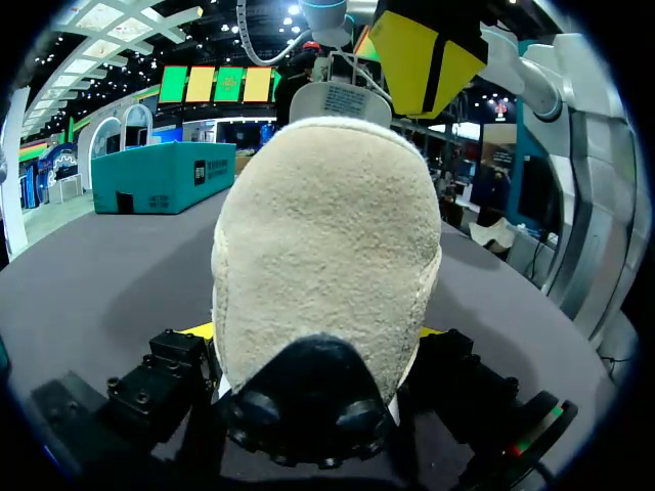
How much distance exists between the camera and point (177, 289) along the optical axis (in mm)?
159

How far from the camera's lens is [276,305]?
0.051 m

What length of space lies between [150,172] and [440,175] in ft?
9.540

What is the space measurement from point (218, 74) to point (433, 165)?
4.934 meters

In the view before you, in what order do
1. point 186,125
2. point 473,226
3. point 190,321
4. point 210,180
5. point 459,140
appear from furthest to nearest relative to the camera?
point 186,125
point 459,140
point 473,226
point 210,180
point 190,321

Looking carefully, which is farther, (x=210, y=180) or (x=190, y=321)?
(x=210, y=180)

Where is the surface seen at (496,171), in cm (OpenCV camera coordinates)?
(336.6, -140.3, 292.2)

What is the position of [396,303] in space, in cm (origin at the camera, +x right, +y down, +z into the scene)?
(1.9, 1.5, 5.1)

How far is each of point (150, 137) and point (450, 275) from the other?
6.083 m

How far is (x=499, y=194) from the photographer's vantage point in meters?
2.938

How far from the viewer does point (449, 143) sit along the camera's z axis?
6.947 ft

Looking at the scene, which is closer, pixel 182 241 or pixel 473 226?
pixel 182 241

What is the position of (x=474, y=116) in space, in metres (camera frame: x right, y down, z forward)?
(2.784, -2.329, 2.639)

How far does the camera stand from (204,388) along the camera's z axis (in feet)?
0.199

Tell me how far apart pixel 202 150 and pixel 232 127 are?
15.569 feet

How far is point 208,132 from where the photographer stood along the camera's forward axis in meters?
4.085

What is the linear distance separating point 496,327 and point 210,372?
0.224 m

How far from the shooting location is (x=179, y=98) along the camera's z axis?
3359 millimetres

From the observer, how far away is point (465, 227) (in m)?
3.001

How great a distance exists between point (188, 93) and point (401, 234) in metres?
5.742

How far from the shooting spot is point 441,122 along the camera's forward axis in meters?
2.111

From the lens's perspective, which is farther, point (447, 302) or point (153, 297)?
point (447, 302)

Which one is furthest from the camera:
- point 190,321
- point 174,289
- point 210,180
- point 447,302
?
point 210,180
